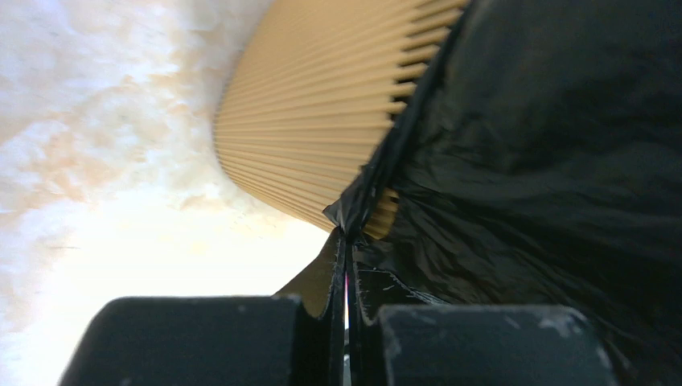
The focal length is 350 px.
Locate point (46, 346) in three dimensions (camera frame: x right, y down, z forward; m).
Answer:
(-0.195, 0.099, 0.223)

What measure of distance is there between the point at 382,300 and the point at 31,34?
25.5cm

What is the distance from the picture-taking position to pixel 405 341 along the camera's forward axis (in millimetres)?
32

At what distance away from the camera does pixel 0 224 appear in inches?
7.95

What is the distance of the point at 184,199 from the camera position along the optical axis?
0.27 meters

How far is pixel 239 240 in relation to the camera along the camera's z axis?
30.1cm

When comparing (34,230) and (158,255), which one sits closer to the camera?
(34,230)

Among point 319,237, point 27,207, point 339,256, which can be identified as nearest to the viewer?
point 339,256

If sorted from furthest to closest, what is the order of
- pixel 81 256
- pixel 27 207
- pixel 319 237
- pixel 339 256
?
pixel 319 237
pixel 81 256
pixel 27 207
pixel 339 256

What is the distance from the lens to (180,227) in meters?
0.27

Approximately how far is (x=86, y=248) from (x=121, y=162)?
62 mm

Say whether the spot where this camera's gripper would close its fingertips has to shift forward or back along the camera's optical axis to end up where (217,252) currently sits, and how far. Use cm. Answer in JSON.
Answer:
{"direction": "forward", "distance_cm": 14.1}

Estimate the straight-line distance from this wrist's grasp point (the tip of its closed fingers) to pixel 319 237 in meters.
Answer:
0.21

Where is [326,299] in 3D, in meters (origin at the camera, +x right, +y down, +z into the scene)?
(-0.004, 0.023, 0.076)

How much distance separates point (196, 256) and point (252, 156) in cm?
10.8

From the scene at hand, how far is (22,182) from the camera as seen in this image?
8.09 inches

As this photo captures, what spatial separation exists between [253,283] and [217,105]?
0.16 meters

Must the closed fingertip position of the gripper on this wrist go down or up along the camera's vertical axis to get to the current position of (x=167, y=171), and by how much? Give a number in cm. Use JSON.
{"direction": "up", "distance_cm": 3.5}

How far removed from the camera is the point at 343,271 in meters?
0.10

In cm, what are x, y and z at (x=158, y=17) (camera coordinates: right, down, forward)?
(-13.2, -12.3, 24.0)

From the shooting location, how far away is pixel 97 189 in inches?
9.05

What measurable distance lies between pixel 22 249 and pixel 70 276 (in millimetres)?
31

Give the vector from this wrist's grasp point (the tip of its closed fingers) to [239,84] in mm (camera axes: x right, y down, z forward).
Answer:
(-80, -101, 110)

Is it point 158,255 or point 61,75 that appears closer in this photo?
point 61,75

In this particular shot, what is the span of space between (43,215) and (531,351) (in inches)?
10.83

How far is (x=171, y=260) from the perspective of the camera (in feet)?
0.88

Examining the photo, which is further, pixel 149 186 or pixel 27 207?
pixel 149 186
